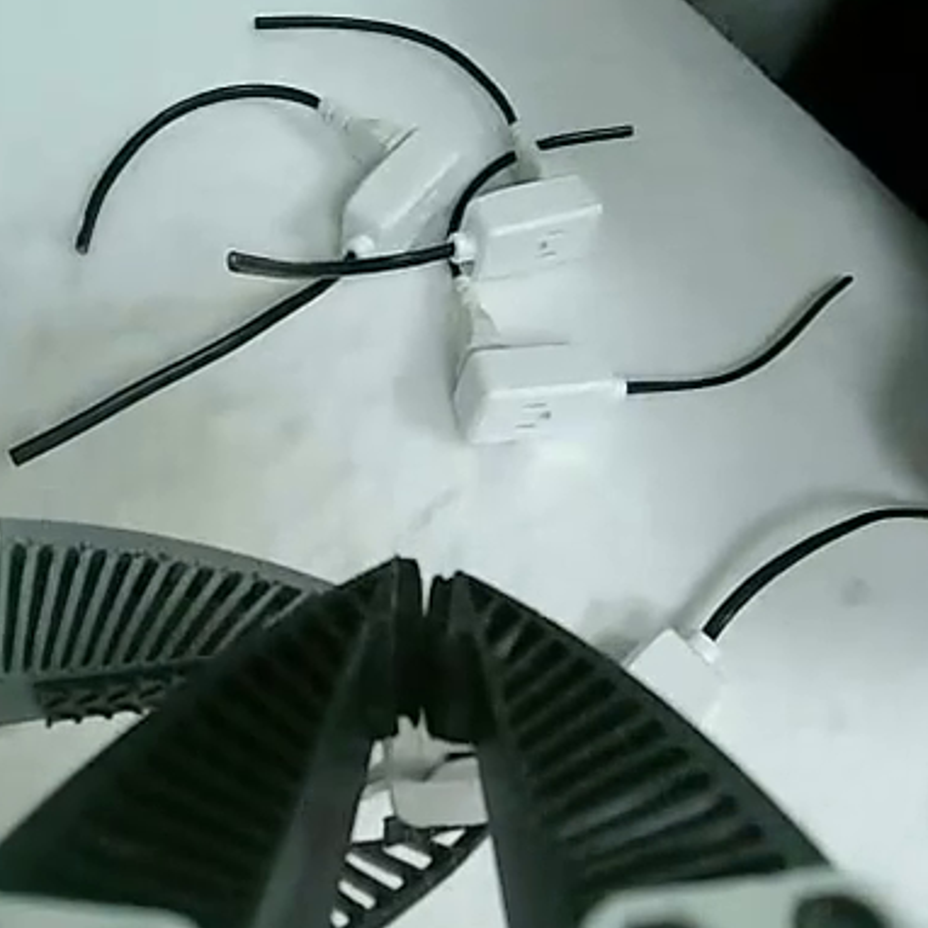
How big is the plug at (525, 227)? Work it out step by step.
True span: about 5.5 cm
Edge pixels: (458, 244), (601, 209)
Apparent span = sqrt((601 - 458)^2 + (244 - 209)^2) = 147 px
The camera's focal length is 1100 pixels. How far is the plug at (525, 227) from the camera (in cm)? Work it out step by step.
Distance = focal length * true span / apparent span = 1100 * 5.5 / 147 = 41.2 cm
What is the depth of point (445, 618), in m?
0.128
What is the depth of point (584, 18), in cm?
48.7
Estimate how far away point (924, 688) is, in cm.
36.4
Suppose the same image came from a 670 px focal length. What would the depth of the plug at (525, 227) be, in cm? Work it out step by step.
Distance = focal length * true span / apparent span = 670 * 5.5 / 147 = 25.1 cm
